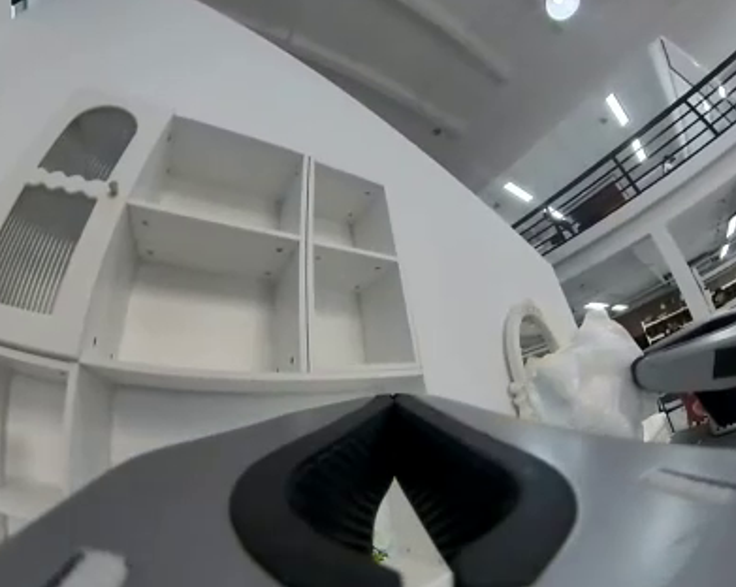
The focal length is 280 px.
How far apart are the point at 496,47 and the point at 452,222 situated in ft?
14.910

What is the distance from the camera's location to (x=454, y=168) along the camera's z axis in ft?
17.509

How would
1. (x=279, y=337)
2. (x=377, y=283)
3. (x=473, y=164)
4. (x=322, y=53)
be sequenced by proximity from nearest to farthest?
1. (x=279, y=337)
2. (x=377, y=283)
3. (x=322, y=53)
4. (x=473, y=164)

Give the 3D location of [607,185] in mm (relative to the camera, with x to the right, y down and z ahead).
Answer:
(3721, -1617, 3335)

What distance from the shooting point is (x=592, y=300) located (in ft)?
17.370

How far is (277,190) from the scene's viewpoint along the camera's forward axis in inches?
35.25

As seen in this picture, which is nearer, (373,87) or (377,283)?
(377,283)

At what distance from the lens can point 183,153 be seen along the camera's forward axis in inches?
27.67

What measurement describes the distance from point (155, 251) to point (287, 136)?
2.605ft

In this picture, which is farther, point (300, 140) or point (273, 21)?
point (273, 21)

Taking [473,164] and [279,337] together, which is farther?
[473,164]

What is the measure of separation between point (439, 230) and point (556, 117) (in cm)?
539.3

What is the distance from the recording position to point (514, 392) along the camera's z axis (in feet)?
3.875

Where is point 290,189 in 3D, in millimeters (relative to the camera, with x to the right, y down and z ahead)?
(-252, -330, 861)

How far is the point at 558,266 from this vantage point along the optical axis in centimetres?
398.4

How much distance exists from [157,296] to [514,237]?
2.215 meters

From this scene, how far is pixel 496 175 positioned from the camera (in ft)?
17.407

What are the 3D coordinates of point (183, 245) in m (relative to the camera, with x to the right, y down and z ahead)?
(-0.448, -0.106, 0.624)

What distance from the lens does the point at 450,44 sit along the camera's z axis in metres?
3.572

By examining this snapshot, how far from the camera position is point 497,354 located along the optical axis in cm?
125.4

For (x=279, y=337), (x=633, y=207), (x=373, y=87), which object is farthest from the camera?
(x=373, y=87)

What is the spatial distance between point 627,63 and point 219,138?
6.992 metres

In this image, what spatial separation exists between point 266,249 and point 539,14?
18.652 ft
